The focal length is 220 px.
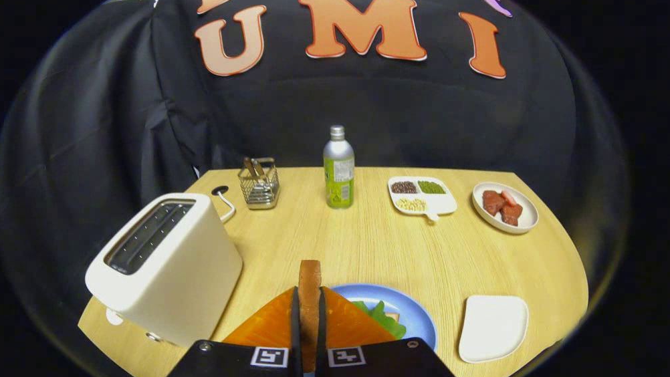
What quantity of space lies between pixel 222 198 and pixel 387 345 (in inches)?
21.94

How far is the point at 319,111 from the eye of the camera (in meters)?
0.666

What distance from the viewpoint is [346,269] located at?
0.339m

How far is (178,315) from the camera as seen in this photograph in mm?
150

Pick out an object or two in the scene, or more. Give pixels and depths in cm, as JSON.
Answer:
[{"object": "bottle", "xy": [338, 168], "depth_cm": 43.3}, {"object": "blue plate", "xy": [410, 309], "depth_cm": 23.9}]

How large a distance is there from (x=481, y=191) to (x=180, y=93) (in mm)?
1131

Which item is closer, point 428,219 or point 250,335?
point 250,335

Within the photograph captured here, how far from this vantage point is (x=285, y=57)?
0.559 m

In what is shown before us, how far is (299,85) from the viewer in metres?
0.620

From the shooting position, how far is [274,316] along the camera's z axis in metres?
0.095

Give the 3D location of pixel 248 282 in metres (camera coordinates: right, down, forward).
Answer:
(-0.137, 0.174, 0.304)

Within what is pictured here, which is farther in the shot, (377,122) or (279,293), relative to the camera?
(377,122)

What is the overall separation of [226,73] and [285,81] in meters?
0.235

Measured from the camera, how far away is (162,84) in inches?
22.98

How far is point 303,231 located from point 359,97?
0.486m

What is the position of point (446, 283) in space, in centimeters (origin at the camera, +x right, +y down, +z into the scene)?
(19.0, 17.5, 29.7)

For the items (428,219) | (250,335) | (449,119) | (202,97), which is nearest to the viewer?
(250,335)

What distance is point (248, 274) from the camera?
31.9cm
